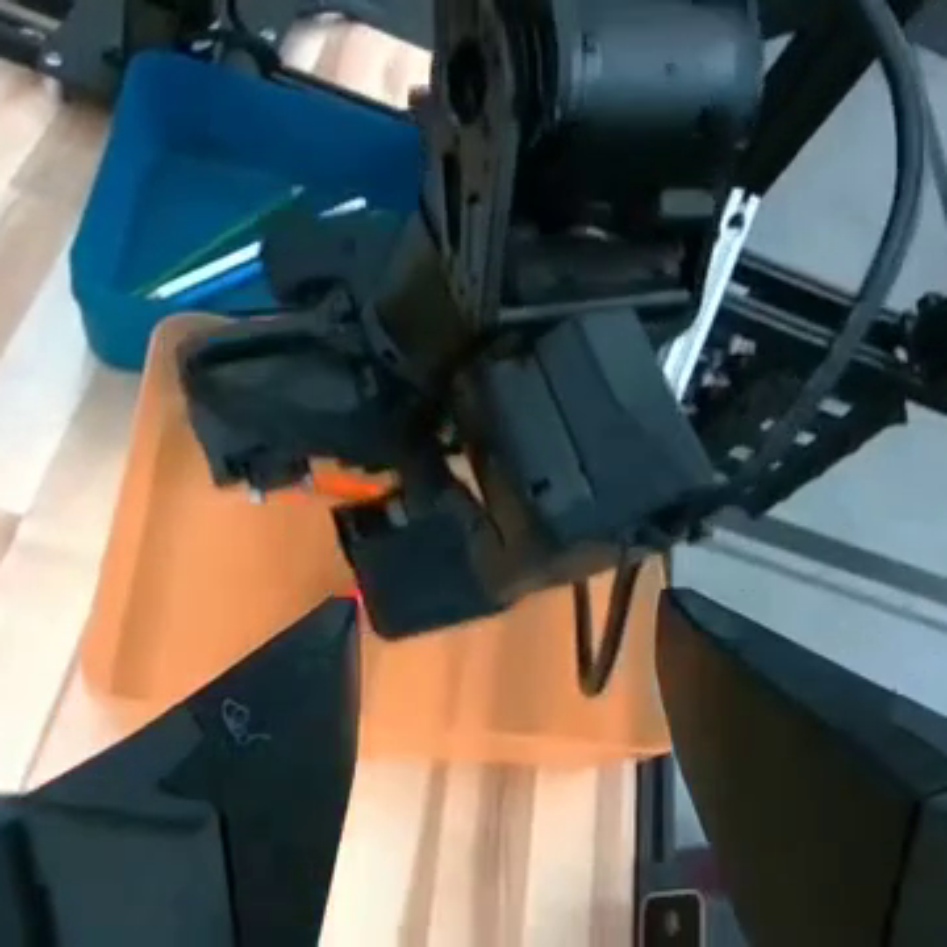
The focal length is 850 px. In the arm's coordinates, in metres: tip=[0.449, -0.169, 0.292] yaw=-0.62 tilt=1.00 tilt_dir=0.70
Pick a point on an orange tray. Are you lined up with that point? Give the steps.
Orange tray: pixel (222, 564)
Where the gripper would land, going straight down: (194, 919)
Error right in the picture ≈ -0.010 m (measured in the arm's xy plane; from this camera angle, the point appears right of the landing spot)
Error up in the picture ≈ 0.154 m
Picture right, in the arm's axes = (cos(yaw), sin(yaw)) = (cos(-0.62), sin(-0.62)) = (0.814, -0.581)
Picture up, in the arm's axes = (-sin(yaw), cos(yaw)) = (0.581, 0.814)
Move = error right * picture right + error up * picture up = -0.010 * (0.814, -0.581) + 0.154 * (0.581, 0.814) = (0.081, 0.131) m
New position = tip + move = (0.449, -0.169) + (0.081, 0.131) = (0.530, -0.038) m
Distance to move = sqrt(0.081^2 + 0.131^2) = 0.154 m
Lined up (within 0.02 m)? 0.154 >= 0.02, so no
